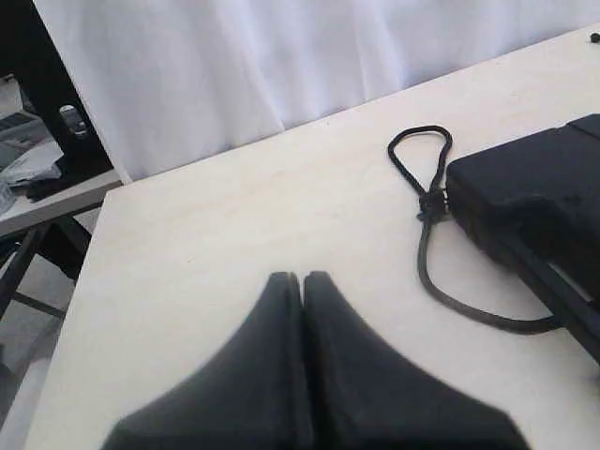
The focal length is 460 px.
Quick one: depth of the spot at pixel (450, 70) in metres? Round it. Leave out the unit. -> 0.69
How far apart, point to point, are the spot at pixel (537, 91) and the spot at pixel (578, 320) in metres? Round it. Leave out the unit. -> 0.40
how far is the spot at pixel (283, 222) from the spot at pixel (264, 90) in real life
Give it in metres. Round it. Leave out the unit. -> 0.23
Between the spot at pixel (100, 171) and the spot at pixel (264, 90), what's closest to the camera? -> spot at pixel (264, 90)
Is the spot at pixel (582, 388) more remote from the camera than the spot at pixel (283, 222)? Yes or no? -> no
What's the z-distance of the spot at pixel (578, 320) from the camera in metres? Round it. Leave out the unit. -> 0.25
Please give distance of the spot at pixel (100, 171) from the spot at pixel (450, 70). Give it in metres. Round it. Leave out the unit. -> 0.57
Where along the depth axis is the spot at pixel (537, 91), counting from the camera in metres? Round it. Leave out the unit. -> 0.57
